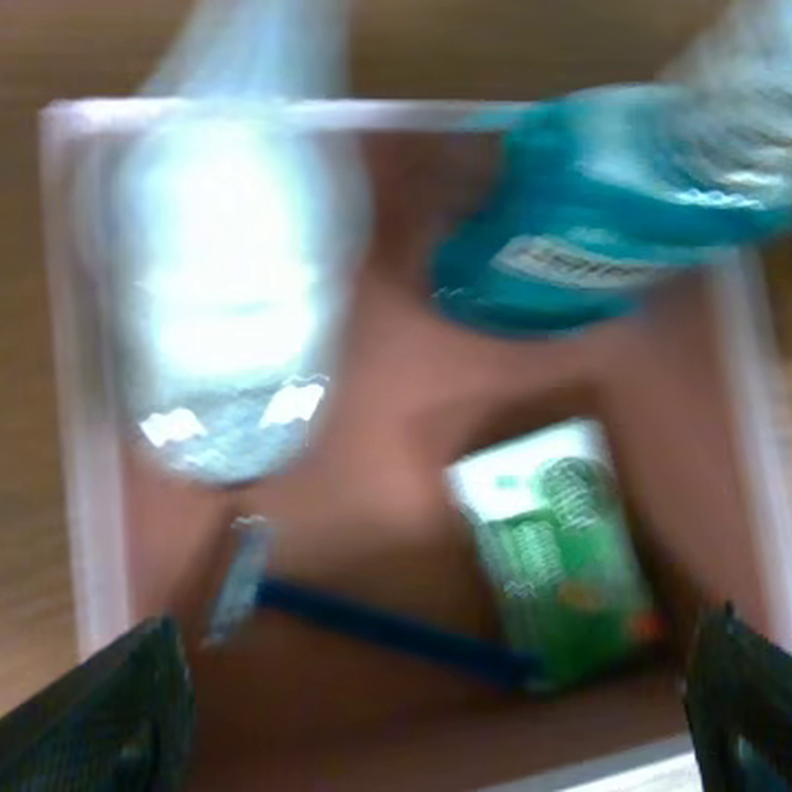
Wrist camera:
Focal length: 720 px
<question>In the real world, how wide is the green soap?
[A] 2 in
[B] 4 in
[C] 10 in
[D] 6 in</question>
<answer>A</answer>
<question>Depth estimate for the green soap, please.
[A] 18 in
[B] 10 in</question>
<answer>B</answer>
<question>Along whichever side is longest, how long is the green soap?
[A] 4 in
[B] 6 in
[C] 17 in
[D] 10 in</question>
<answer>A</answer>
